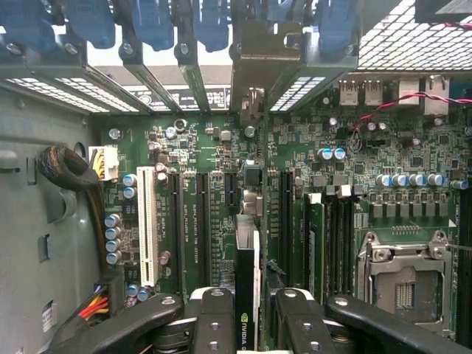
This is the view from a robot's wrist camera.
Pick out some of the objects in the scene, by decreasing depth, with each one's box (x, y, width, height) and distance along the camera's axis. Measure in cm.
- green motherboard: [101, 105, 370, 233]; 21.9 cm
- black cable bundle: [49, 286, 59, 62]; 16.7 cm
- black cable bundle: [38, 145, 61, 47]; 15.3 cm

